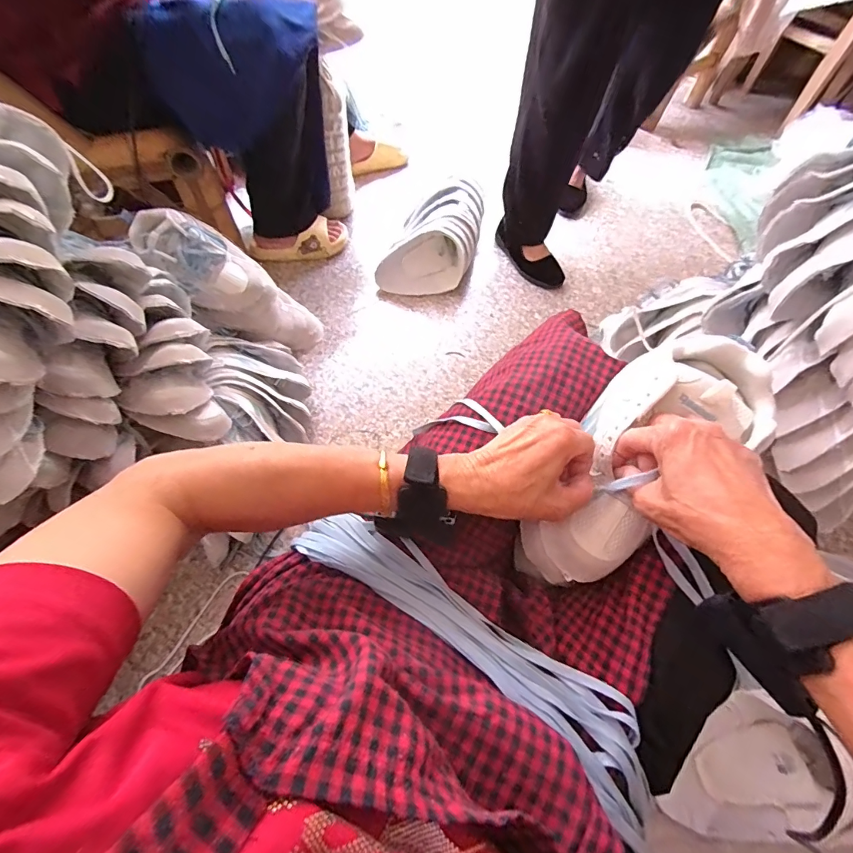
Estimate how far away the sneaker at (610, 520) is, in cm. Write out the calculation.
Opposite edges: (515, 562), (765, 362)
Actual size across the view ≈ 27.4 cm
Size in pixels = √((765 − 515)² + (562 − 362)²) = 320 px
Focal length ≈ 410 px
Distance = focal length × actual size ÷ size in pixels = 410 × 27.4 ÷ 320 = 35.1 cm
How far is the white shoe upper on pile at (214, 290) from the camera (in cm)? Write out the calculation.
Opposite edges: (148, 209), (302, 354)
Actual size across the view ≈ 43.1 cm
Size in pixels = √((302 − 148)² + (354 − 209)²) = 212 px
Distance = focal length × actual size ÷ size in pixels = 410 × 43.1 ÷ 212 = 83.4 cm
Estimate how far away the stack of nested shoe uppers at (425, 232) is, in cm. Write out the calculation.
Opposite edges: (474, 180), (403, 296)
Actual size across the view ≈ 34.9 cm
Size in pixels = √((474 − 403)² + (296 − 180)²) = 136 px
Distance = focal length × actual size ÷ size in pixels = 410 × 34.9 ÷ 136 = 105.2 cm
